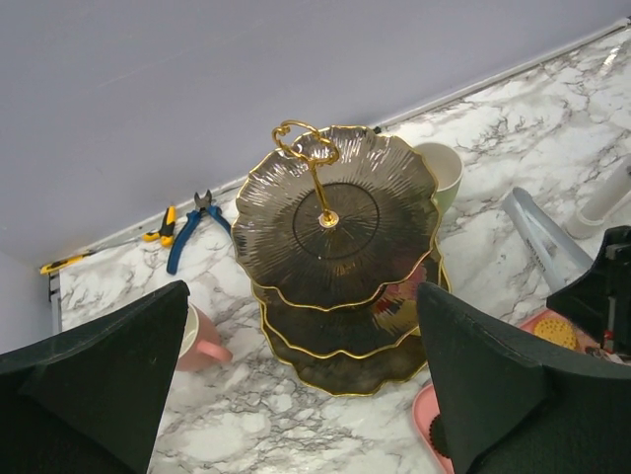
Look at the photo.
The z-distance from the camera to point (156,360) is 12.0 cm.
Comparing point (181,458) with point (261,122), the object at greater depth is point (261,122).
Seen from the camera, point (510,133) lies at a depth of 62.8 cm.
